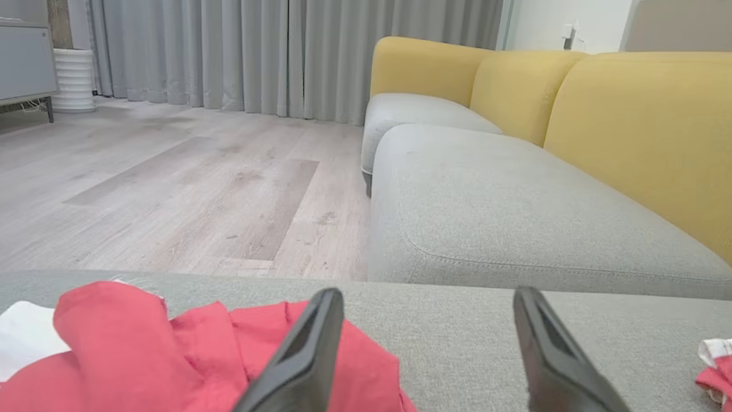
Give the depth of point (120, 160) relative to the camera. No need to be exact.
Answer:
Roughly 201 cm.
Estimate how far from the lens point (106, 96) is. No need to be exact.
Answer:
I'd say 353 cm.
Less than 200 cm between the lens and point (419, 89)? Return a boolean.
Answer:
false
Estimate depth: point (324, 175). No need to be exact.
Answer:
I'd say 210 cm.
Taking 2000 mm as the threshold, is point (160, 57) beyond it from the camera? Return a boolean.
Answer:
true
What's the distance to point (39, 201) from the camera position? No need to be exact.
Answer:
150 cm.
